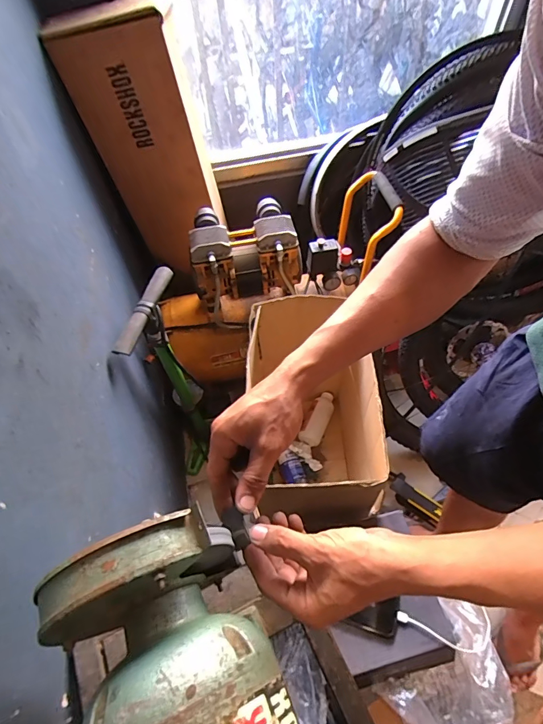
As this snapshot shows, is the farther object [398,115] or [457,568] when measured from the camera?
[398,115]

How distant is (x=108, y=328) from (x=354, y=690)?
2.232 feet

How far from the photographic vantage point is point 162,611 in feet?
0.960

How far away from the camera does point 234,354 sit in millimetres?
1180

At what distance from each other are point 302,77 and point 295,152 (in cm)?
19.9

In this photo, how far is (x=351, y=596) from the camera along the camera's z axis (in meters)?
0.302

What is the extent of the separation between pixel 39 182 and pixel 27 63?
26.2cm

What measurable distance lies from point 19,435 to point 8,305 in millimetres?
147

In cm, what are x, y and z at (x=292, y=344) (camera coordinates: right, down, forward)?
(5.6, -4.7, 105.3)

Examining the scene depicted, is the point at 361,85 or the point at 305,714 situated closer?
the point at 305,714

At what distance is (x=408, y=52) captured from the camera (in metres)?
1.105

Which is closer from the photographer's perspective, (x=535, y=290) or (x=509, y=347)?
(x=509, y=347)

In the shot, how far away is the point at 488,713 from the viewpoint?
67.4 cm

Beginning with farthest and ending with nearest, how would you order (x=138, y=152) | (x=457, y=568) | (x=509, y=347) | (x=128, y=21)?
(x=138, y=152)
(x=128, y=21)
(x=509, y=347)
(x=457, y=568)

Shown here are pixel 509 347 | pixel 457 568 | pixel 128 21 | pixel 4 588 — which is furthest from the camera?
pixel 128 21

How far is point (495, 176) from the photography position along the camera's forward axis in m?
0.297

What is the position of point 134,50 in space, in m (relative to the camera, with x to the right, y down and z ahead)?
(-0.290, -0.657, 0.818)

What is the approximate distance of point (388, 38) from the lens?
3.500ft

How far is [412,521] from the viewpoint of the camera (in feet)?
3.626

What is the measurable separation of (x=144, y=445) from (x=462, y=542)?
2.289 ft

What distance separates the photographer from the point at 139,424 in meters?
0.860

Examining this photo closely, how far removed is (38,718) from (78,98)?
1.037 metres

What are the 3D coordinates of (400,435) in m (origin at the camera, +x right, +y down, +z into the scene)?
(0.386, 0.220, 1.158)
